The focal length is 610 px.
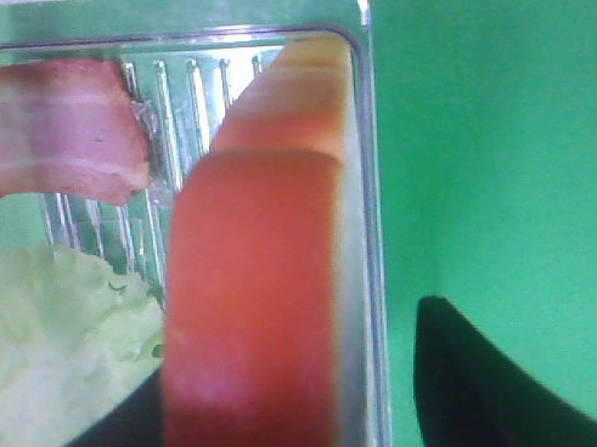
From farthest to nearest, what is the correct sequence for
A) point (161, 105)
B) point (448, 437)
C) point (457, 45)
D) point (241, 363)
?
1. point (161, 105)
2. point (457, 45)
3. point (448, 437)
4. point (241, 363)

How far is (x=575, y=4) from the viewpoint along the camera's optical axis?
17.6cm

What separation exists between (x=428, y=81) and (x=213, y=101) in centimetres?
7.2

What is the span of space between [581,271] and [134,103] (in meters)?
0.160

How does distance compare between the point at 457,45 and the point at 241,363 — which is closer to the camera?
the point at 241,363

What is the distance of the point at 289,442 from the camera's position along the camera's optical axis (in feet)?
0.226

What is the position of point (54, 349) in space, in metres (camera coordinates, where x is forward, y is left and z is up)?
(0.223, 0.087, -0.044)

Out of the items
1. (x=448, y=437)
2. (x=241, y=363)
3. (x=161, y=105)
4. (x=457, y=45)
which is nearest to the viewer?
(x=241, y=363)

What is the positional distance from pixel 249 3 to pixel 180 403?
0.153m

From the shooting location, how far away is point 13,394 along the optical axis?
0.686ft

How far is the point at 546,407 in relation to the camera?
0.261 feet

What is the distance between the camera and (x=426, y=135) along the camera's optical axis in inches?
7.77

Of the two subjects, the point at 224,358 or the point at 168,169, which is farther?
the point at 168,169

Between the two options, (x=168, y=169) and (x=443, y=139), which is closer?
(x=443, y=139)

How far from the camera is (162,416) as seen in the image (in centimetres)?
8.1

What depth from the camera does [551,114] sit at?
18.8 centimetres

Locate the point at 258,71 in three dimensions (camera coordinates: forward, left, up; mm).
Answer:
(200, 13, 51)

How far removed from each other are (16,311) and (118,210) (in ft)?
0.154

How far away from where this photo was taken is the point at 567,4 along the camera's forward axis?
176mm

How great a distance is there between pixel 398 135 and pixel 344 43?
0.035 m

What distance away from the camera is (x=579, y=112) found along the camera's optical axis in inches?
7.32

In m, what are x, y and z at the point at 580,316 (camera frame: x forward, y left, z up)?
(0.208, -0.096, -0.032)
